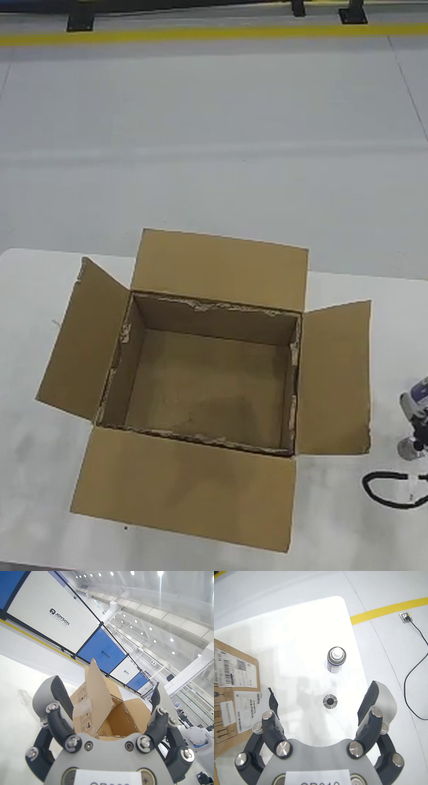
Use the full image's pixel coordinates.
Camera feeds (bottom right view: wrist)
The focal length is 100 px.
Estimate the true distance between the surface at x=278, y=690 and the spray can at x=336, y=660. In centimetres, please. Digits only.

21.2

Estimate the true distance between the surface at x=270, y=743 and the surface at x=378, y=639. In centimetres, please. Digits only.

109.0

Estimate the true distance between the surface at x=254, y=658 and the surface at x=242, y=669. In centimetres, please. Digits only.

6.9

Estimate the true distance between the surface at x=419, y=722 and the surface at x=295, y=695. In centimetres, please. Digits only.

105.3

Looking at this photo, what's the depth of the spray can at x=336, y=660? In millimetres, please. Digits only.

219

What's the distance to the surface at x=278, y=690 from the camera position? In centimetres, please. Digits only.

31.6

